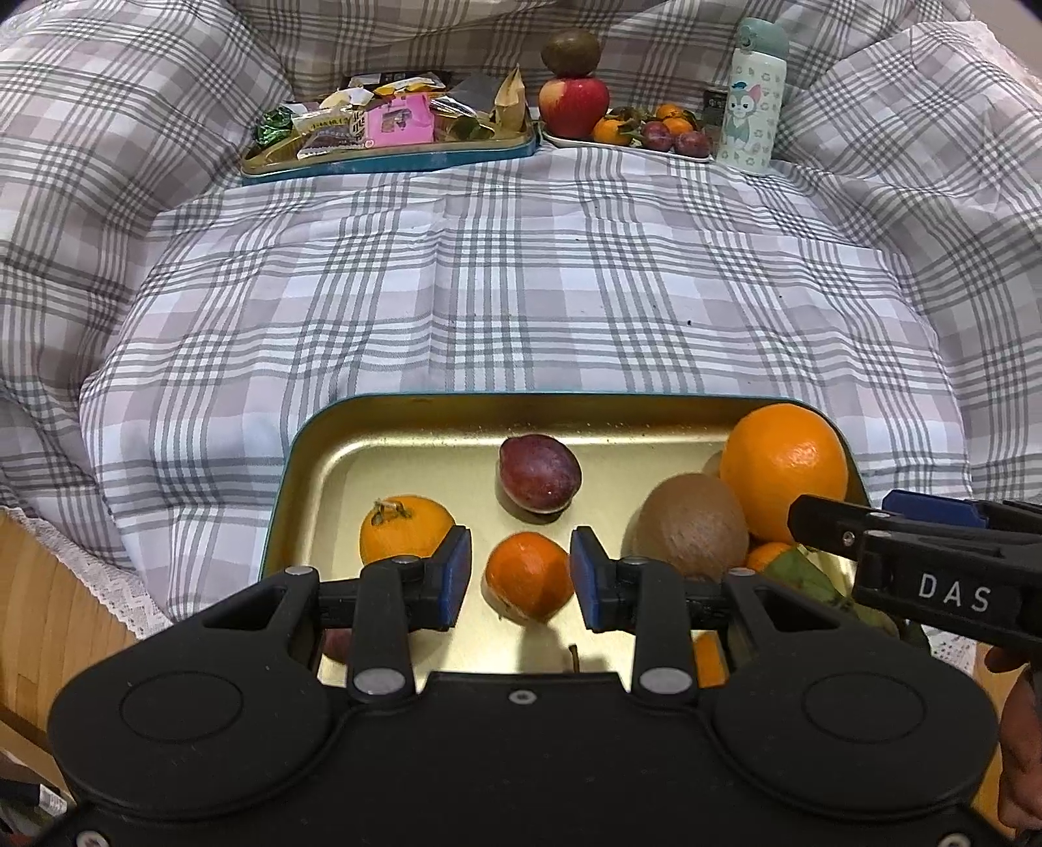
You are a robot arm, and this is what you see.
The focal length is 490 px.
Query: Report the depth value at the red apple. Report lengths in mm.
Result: The red apple sits about 418 mm away.
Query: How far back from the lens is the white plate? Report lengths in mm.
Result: It's roughly 436 mm from the lens.
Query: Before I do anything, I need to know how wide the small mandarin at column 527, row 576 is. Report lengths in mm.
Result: Around 38 mm across.
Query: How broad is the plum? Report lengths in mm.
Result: Best guess: 41 mm.
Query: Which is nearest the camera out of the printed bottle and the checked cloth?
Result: The checked cloth is in front.
